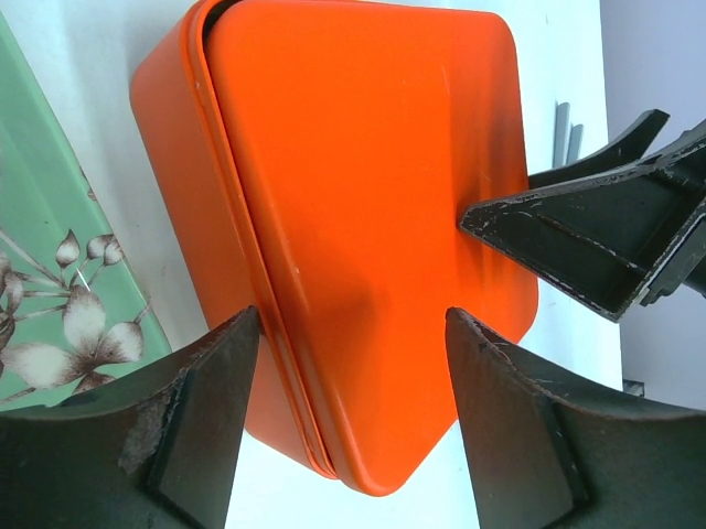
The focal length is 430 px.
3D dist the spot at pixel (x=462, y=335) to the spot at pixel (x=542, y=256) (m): 0.093
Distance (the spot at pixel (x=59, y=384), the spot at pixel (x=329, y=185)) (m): 0.116
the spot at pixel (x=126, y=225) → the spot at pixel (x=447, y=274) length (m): 0.136
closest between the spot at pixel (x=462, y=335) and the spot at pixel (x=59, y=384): spot at pixel (x=462, y=335)
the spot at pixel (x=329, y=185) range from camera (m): 0.149
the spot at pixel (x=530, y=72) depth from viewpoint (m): 0.405
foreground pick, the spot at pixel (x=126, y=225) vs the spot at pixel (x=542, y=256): spot at pixel (x=126, y=225)
